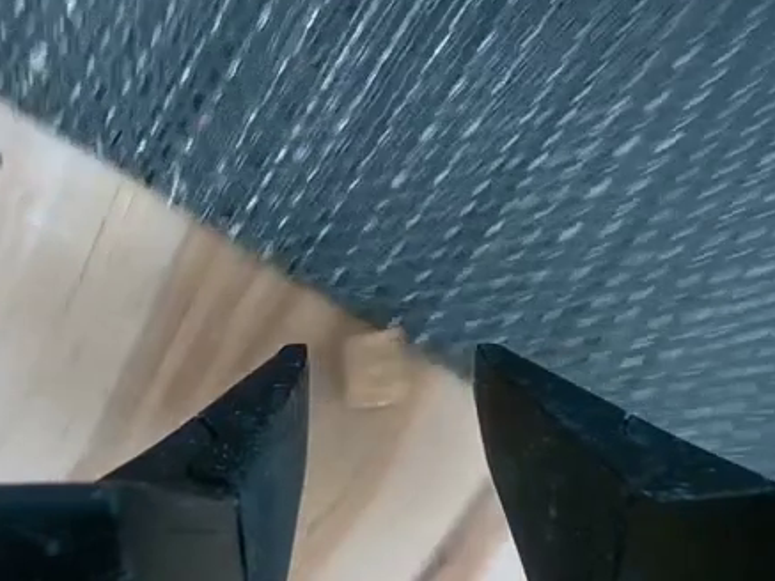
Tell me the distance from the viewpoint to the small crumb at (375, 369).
Roughly 133mm.
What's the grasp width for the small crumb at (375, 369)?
Roughly 15mm.
